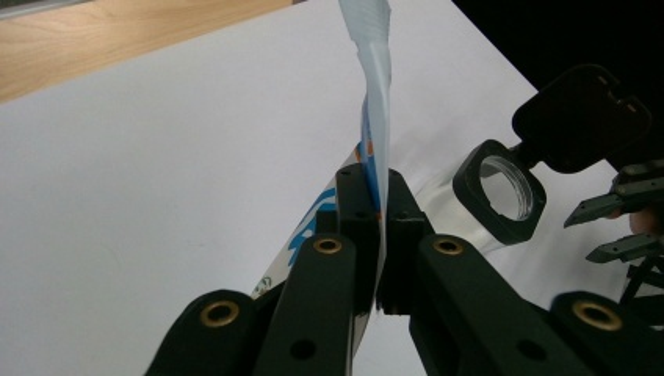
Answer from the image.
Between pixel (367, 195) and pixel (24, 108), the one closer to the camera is pixel (367, 195).
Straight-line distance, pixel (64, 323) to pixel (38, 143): 12.3 cm.
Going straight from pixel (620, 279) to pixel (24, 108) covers 61.5 cm.
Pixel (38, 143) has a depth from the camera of 23.0 cm.
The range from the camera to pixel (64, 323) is 19.6 cm.
